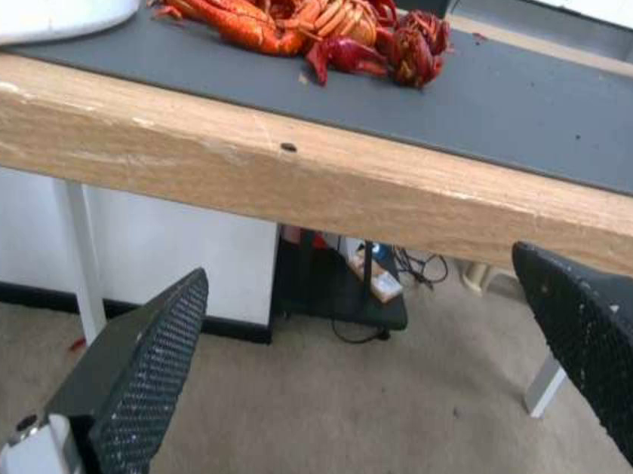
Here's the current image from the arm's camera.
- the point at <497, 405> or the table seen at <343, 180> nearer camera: the table seen at <343, 180>
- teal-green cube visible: no
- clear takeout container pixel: no clear takeout container in this image
